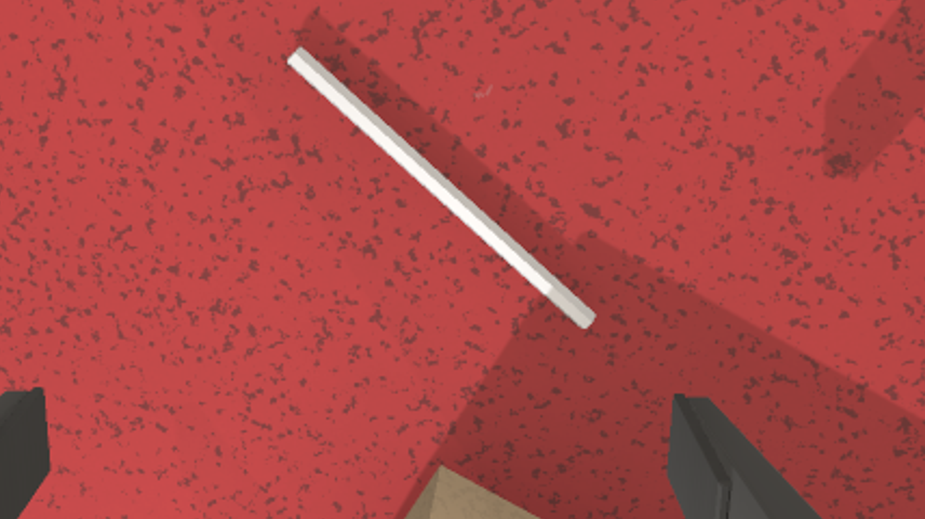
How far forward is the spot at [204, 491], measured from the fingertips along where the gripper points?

37 millimetres along the approach axis.

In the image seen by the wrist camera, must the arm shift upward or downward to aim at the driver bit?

Camera frame says up.

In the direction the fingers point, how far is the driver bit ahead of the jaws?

20 millimetres or so.

